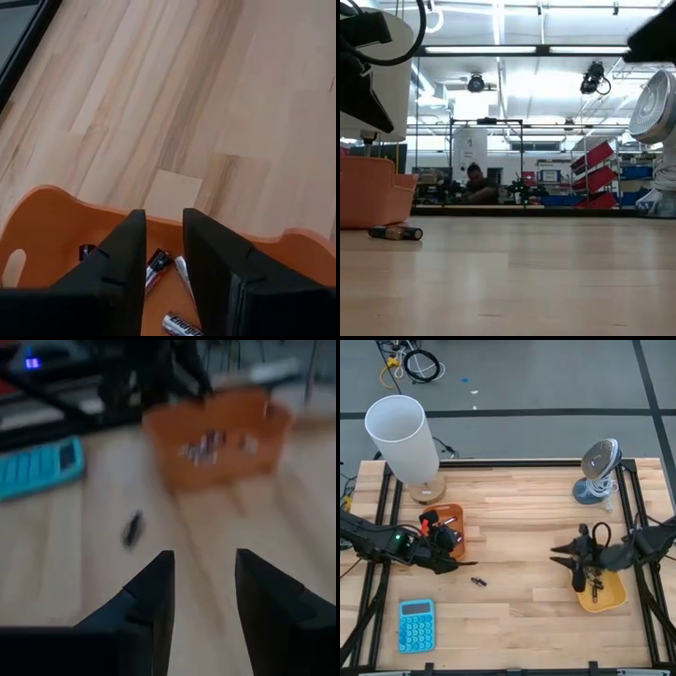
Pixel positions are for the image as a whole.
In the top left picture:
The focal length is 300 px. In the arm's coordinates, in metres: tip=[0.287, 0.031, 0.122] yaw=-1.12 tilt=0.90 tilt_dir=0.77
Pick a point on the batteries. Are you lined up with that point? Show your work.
Batteries: pixel (159, 266)
Spot straight below the gripper: (215, 276)
Gap right in the image ≈ -0.038 m
Gap up in the image ≈ 0.007 m
Image right, in the arm's axes = (cos(yaw), sin(yaw)) = (cos(-1.12), sin(-1.12)) = (0.436, -0.900)
Image up, in the arm's axes = (-sin(yaw), cos(yaw)) = (0.900, 0.436)
Move = gap right × image right + gap up × image up = -0.038 × (0.436, -0.900) + 0.007 × (0.900, 0.436) = (-0.010, 0.037) m
Target = tip + move = (0.287, 0.031) + (-0.010, 0.037) = (0.277, 0.068) m
Distance to move = √((-0.010)² + 0.037²) = 0.038 m
Lined up (within 0.02 m)? 0.038 ≥ 0.02, so no
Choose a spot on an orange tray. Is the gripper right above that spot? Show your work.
Orange tray: pixel (48, 224)
Spot straight below the gripper: (215, 276)
Gap right in the image ≈ -0.111 m
Gap up in the image ≈ 0.036 m
Image right, in the arm's axes = (cos(yaw), sin(yaw)) = (cos(-1.12), sin(-1.12)) = (0.436, -0.900)
Image up, in the arm's axes = (-sin(yaw), cos(yaw)) = (0.900, 0.436)
Move = gap right × image right + gap up × image up = -0.111 × (0.436, -0.900) + 0.036 × (0.900, 0.436) = (-0.016, 0.116) m
Target = tip + move = (0.287, 0.031) + (-0.016, 0.116) = (0.271, 0.147) m
Distance to move = √((-0.016)² + 0.116²) = 0.117 m
Lined up (within 0.02 m)? 0.117 ≥ 0.02, so no
